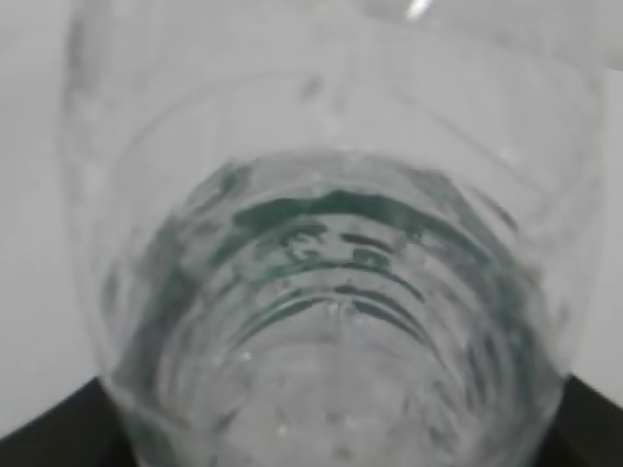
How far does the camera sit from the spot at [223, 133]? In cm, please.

around 31.1 cm

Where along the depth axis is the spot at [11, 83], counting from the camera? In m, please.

around 0.338 m

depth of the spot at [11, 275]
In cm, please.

around 23.3 cm

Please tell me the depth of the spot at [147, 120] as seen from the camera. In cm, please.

around 31.4 cm

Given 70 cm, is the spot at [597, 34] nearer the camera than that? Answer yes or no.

yes

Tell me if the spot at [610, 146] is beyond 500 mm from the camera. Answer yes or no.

no

